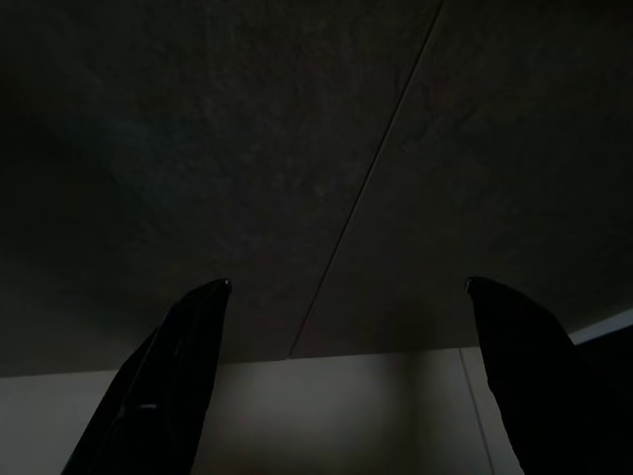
In this image, the depth of pixel (288, 95) is roughly 0.218 metres.
The estimated depth of pixel (531, 235) from the camera is 0.366 metres.
Pixel (192, 195) lies at roughly 0.282 metres from the camera.
The 3D distance between pixel (531, 235) and pixel (288, 95) comes to 0.271 metres.
Measured from the camera, pixel (298, 252) is 0.363 metres away.
The 3D distance between pixel (330, 156) and pixel (192, 195) comes to 0.101 metres.
Depth-wise, of pixel (330, 156) and pixel (431, 41), the nearer is pixel (431, 41).
From where the picture was taken, pixel (152, 98) is about 0.211 metres away.
